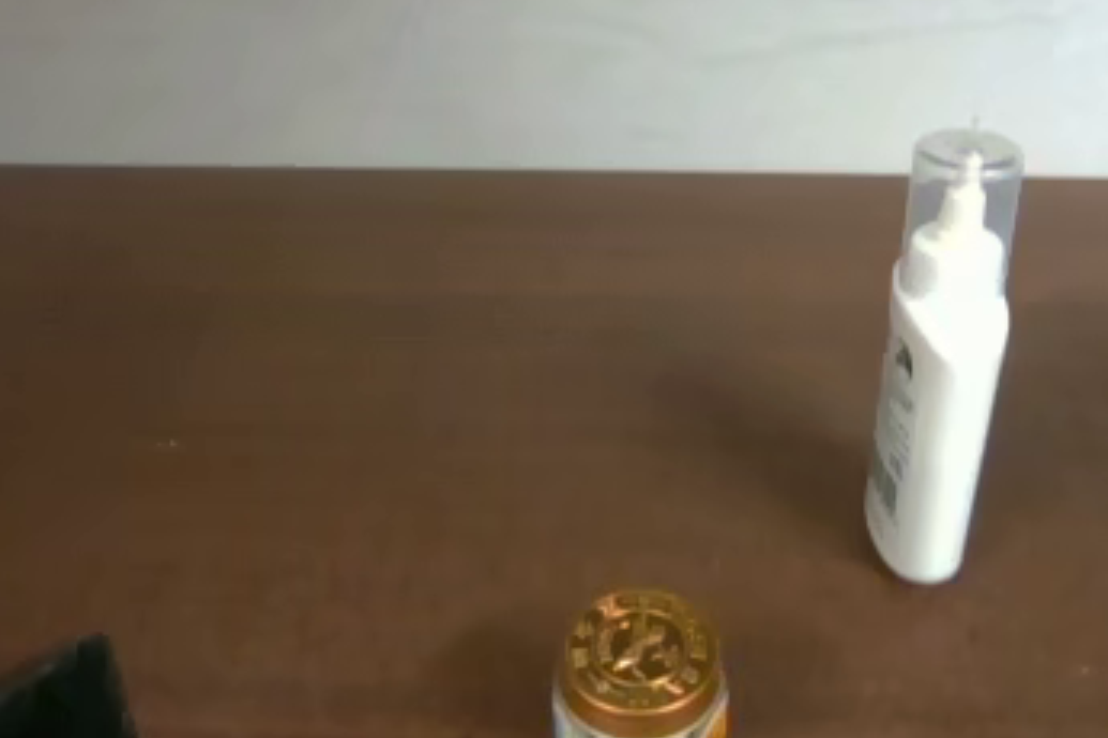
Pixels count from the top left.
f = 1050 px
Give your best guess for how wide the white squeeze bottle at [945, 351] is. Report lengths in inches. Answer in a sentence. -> A grasp on the white squeeze bottle at [945, 351] requires a jaw opening of about 1.3 in.
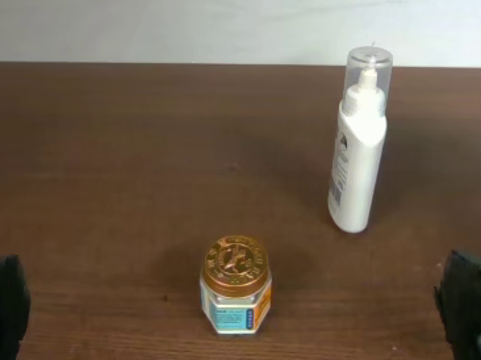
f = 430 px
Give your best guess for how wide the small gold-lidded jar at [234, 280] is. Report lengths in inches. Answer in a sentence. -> A grasp on the small gold-lidded jar at [234, 280] requires a jaw opening of about 1.7 in.
